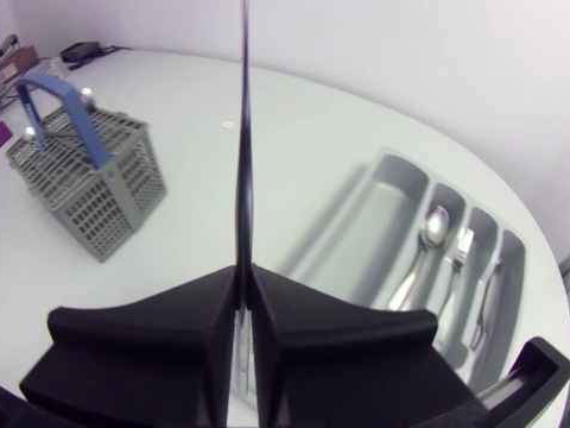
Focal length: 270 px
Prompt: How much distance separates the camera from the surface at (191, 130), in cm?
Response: 45.3 cm

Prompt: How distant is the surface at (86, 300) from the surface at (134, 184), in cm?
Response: 15.8 cm

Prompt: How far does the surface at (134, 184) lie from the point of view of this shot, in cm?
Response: 27.9 cm

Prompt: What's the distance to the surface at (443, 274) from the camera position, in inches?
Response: 11.3 in

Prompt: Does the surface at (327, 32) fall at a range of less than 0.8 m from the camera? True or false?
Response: true

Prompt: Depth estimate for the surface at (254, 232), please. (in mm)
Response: 332 mm

